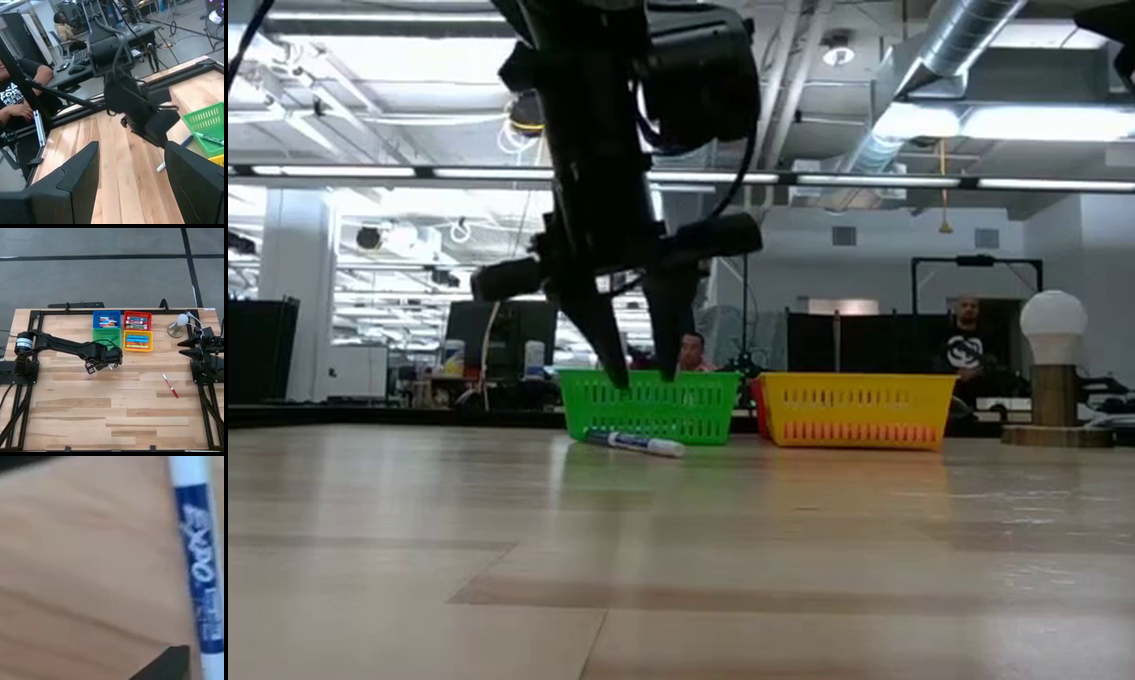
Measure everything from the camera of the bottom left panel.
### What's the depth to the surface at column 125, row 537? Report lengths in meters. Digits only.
0.143

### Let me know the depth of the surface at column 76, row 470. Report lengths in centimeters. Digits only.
13.8

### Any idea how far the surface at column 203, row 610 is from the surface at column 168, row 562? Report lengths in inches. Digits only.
0.7

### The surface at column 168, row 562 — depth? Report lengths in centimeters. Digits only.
14.5

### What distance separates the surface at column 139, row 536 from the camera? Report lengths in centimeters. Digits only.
14.3

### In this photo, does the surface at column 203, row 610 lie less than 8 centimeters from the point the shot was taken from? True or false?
false

